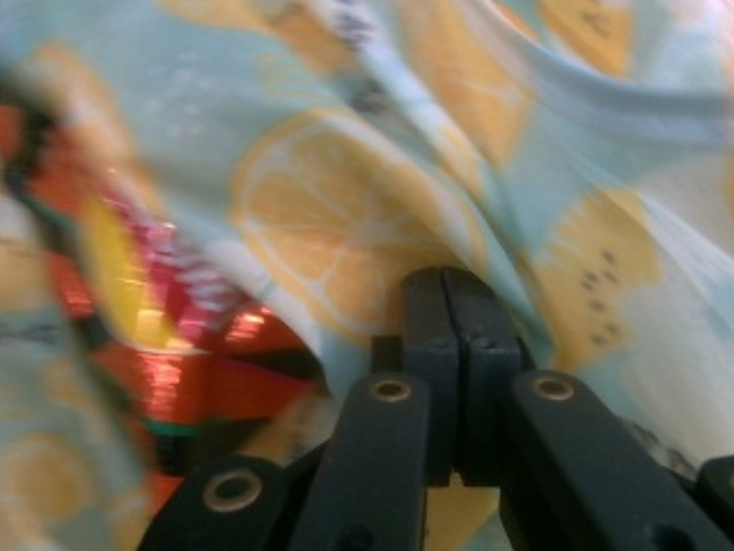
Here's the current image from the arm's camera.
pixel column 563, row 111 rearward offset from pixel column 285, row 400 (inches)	1.9
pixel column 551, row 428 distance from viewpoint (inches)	2.4
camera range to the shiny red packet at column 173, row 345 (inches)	4.2
